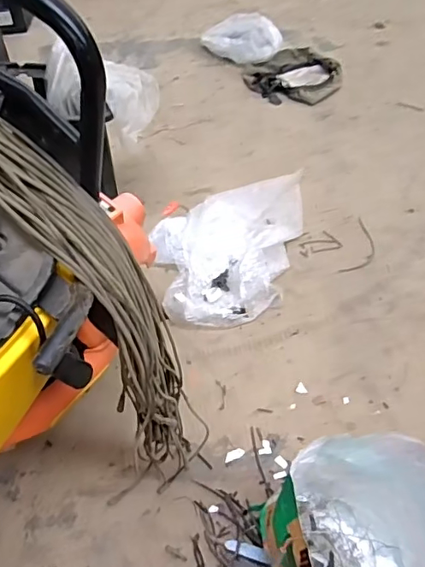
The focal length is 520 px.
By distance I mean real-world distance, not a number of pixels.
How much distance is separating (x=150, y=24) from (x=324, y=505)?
6.113 feet

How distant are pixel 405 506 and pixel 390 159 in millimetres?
992

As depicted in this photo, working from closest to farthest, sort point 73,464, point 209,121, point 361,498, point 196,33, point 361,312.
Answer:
point 361,498 < point 73,464 < point 361,312 < point 209,121 < point 196,33

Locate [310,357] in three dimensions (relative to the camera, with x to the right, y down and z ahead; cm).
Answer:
(18.9, 14.8, 103.9)

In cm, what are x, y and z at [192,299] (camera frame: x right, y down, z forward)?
(-4.5, 3.7, 111.2)

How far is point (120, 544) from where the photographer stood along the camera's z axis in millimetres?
789

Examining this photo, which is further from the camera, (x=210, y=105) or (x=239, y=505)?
(x=210, y=105)

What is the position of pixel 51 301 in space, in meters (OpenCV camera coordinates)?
(-0.142, 0.016, 0.448)

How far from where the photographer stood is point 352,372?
3.321ft

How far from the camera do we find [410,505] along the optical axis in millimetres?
701

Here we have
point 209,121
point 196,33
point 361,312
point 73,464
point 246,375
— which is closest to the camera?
point 73,464

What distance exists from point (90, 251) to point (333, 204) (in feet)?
3.199

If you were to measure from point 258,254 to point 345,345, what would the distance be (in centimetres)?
26.9

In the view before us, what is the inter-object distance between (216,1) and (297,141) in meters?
0.971

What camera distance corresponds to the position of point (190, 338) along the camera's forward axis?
1.056m

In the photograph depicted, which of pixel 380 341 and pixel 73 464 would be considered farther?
pixel 380 341

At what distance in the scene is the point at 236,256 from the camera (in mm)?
1194

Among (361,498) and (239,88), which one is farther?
(239,88)

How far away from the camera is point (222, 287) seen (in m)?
1.153

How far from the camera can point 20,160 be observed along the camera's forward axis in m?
0.458

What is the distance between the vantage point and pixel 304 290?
1.159m

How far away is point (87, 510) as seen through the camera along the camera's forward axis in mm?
830

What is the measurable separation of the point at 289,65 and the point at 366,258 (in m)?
0.851
